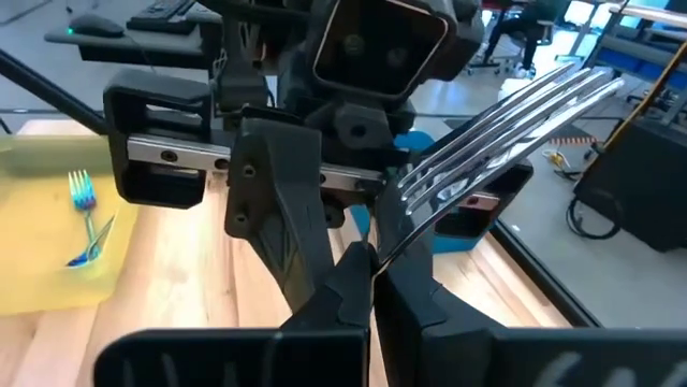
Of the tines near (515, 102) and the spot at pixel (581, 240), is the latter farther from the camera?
yes
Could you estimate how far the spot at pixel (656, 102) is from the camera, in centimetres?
219.2 cm
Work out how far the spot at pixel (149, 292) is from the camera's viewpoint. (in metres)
0.378 m
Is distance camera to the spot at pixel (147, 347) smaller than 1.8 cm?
no
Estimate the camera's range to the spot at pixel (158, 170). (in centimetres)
15.6 cm
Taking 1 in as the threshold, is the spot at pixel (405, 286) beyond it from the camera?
yes
